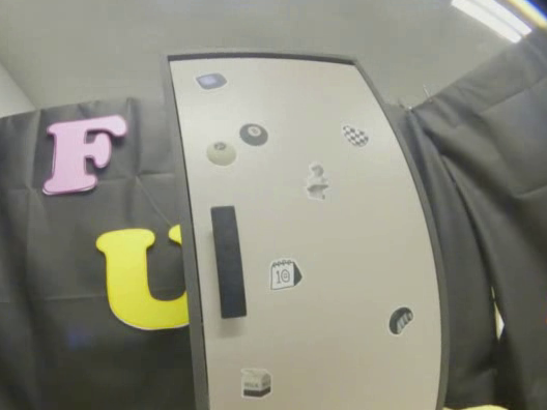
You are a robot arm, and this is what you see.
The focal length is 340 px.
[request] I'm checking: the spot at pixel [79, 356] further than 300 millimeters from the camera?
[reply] yes
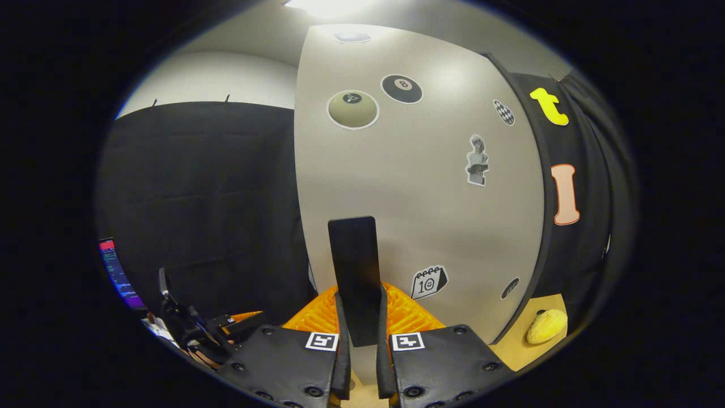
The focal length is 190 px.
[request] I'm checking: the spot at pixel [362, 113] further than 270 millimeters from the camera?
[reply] no
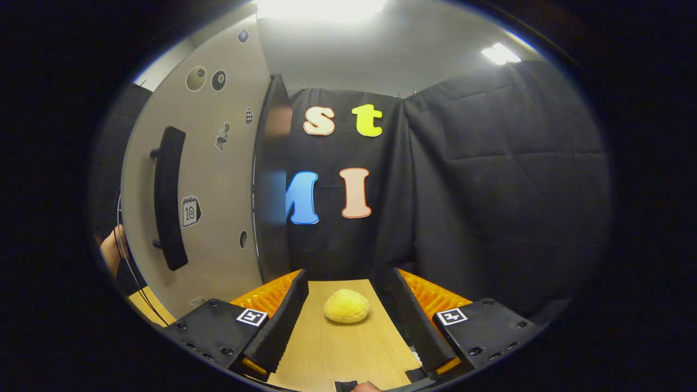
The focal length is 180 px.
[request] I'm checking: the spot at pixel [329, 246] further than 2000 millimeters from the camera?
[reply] no
